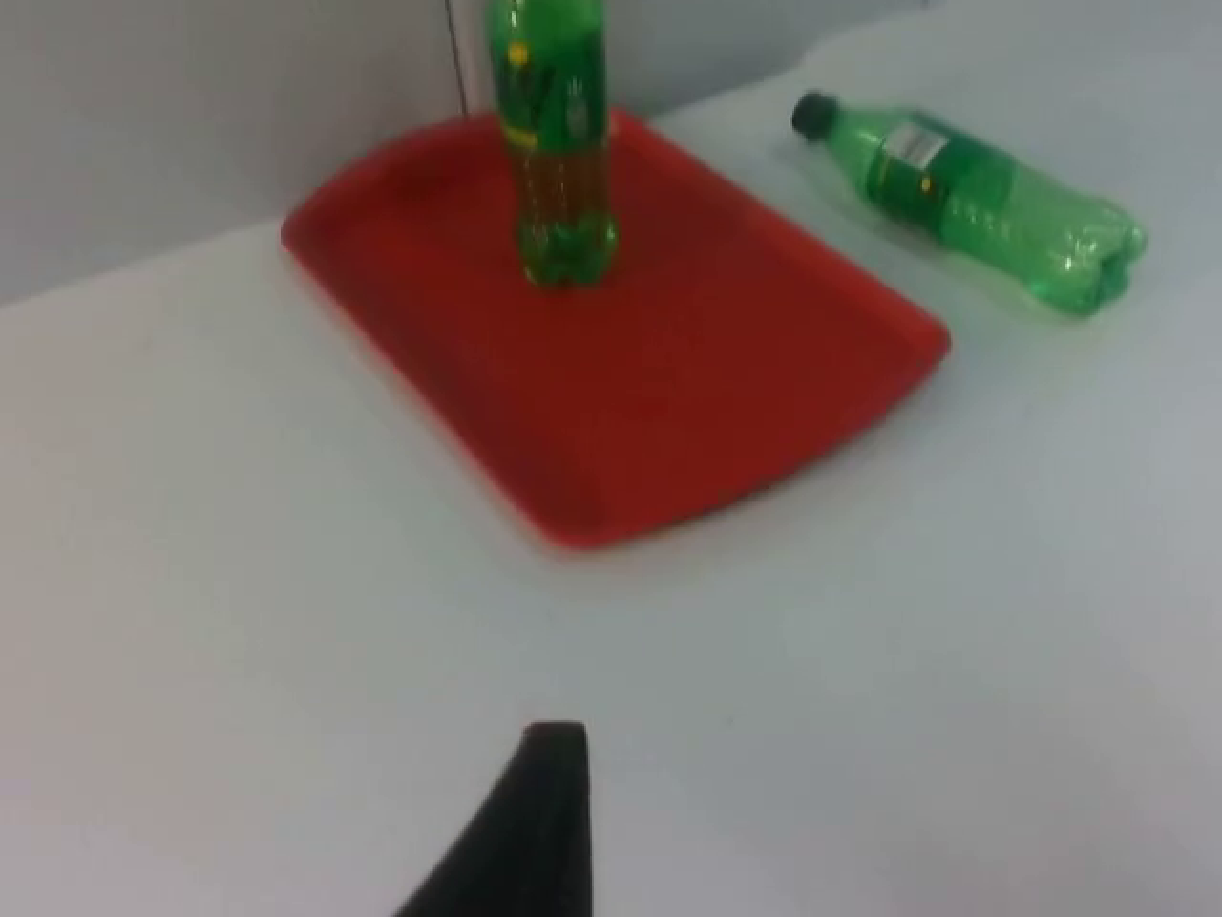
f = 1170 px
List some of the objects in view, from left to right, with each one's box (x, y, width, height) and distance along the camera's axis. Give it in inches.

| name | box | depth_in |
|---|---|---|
| red tray | [283, 113, 666, 433] | 25.3 |
| green plastic bottle | [487, 0, 132, 285] | 22.8 |
| green plastic bottle | [792, 94, 356, 221] | 24.7 |

